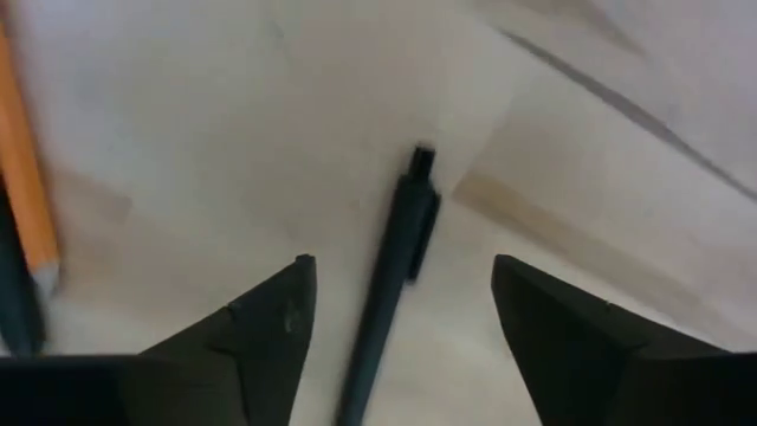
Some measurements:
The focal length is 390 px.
Would a small move of the gripper to the camera's left take it farther from the orange pencil at column 25, row 202?
No.

If a detector's box for the orange pencil at column 25, row 202 landed squarely on the dark pen at column 390, row 278, is the box displaced to the right or left of where it belongs?
Right.

